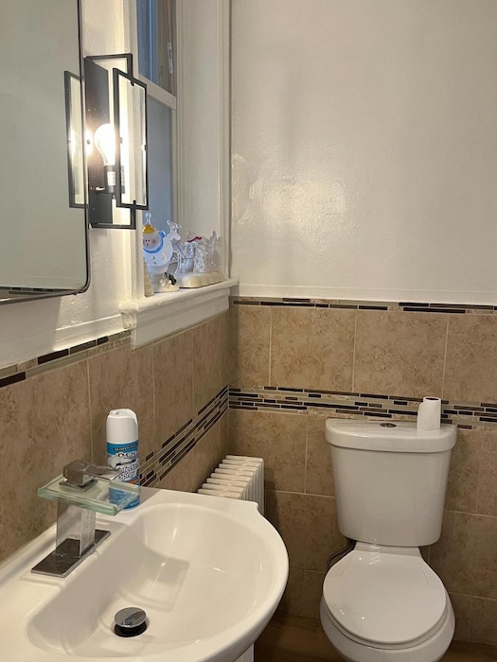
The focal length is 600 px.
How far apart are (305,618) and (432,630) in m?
0.78

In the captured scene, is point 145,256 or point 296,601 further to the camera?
point 296,601

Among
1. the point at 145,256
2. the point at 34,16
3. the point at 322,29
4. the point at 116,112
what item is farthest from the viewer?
the point at 322,29

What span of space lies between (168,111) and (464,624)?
2095 millimetres

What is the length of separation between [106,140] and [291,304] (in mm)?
1050

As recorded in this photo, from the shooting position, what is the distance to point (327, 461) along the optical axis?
2.19 m

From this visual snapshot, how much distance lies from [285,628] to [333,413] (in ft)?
2.74

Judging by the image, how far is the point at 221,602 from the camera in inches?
42.5

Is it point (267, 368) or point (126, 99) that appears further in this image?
point (267, 368)

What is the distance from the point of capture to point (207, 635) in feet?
3.27

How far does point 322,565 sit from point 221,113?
167 centimetres

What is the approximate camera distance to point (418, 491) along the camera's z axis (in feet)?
6.36

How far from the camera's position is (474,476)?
2084mm

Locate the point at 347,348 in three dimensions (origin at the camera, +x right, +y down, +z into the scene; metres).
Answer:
(0.35, 0.06, 2.11)

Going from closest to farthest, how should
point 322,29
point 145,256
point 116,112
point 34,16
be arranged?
1. point 34,16
2. point 116,112
3. point 145,256
4. point 322,29

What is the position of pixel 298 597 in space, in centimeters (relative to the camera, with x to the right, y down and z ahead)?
(19, 102, 230)

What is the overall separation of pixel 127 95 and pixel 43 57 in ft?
0.80

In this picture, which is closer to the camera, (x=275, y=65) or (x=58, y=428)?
(x=58, y=428)

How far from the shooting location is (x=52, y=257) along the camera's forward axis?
3.54 feet

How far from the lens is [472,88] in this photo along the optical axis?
1903mm

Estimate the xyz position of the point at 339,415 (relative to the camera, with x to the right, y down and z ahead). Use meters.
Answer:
(0.32, 0.30, 2.15)

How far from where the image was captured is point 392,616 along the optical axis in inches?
65.7

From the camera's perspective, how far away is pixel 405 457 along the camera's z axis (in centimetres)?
193
